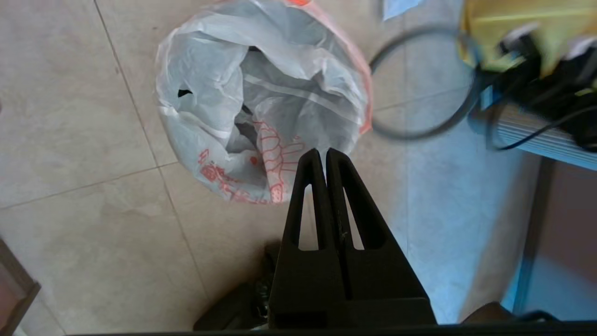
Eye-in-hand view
Compute the depth of the surface at (142, 56) in camera coordinates. I need it in millimetres. No need to be exact. Digits only. 553
Is the distance from the camera to the surface at (482, 272) smaller than the distance from the camera to the surface at (415, 241)? no
how far apart the surface at (443, 288) and the surface at (283, 165)
I need it in millimetres. No need to be exact. Digits only. 961
Out of the surface at (283, 165) and the surface at (342, 20), which one is the farther away? surface at (342, 20)
Can you tell me whether the surface at (443, 288) or the surface at (199, 115) is closer to the camera? surface at (199, 115)
Using depth, how far is the surface at (142, 56) from the surface at (482, 272)? I need it in millimetres. No need to be exact. Digits only. 1302
Tell me the distance between the surface at (199, 115) and the surface at (342, 20). I need it in millimetres. No need to be exact. Digits only. 436
